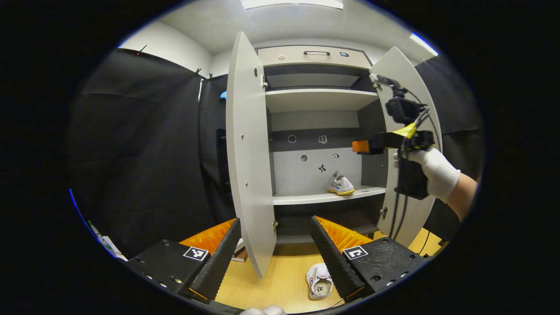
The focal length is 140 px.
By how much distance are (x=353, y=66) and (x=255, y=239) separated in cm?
76.3

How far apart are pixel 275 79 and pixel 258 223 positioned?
2.178ft

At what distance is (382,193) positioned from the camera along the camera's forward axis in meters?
0.438

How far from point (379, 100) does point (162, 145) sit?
1.125m

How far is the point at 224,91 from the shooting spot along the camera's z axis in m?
0.922

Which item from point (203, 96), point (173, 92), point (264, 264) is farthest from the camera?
point (203, 96)

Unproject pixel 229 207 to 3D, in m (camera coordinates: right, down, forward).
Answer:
(-0.366, 0.405, 0.940)

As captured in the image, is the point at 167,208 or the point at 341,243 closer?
the point at 341,243

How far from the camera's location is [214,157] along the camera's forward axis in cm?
91.3

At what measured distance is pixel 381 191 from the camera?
416 millimetres

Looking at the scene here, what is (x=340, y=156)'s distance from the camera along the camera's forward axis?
691 mm

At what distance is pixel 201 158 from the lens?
2.949 feet

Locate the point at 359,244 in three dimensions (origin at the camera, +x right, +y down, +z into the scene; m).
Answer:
(0.063, 0.075, 0.076)

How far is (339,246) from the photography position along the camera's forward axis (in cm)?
8.1

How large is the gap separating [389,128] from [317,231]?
50.6 cm

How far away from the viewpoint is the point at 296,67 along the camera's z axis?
45.7 centimetres

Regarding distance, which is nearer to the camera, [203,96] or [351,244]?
[351,244]
